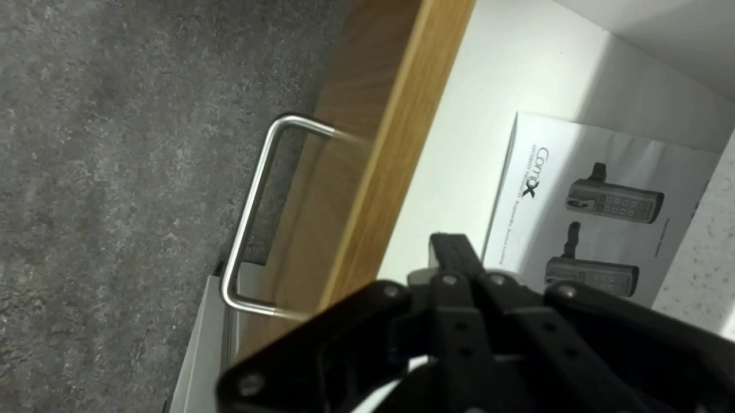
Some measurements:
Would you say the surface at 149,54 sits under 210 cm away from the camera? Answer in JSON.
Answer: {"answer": true}
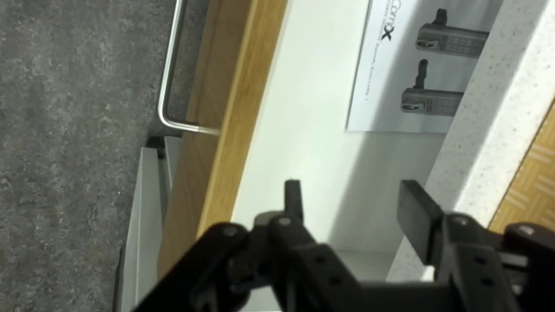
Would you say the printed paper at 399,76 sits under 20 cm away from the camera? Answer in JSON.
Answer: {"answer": false}
